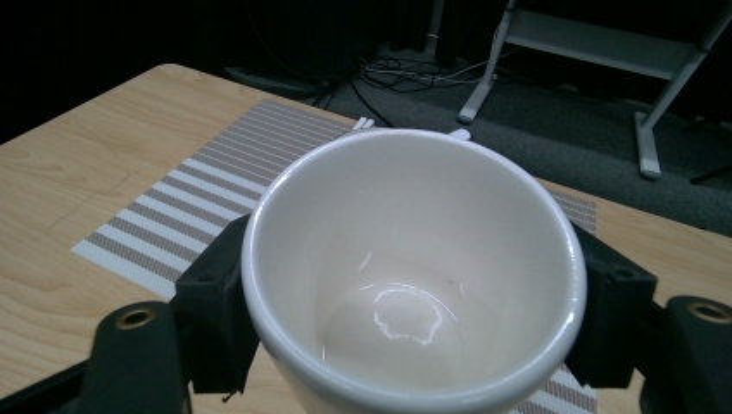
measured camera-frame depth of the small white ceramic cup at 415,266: 4.6in
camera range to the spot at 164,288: 12.4in
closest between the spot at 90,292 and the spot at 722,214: the spot at 90,292
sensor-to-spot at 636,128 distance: 69.4in
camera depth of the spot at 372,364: 3.8in
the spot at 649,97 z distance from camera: 76.8in
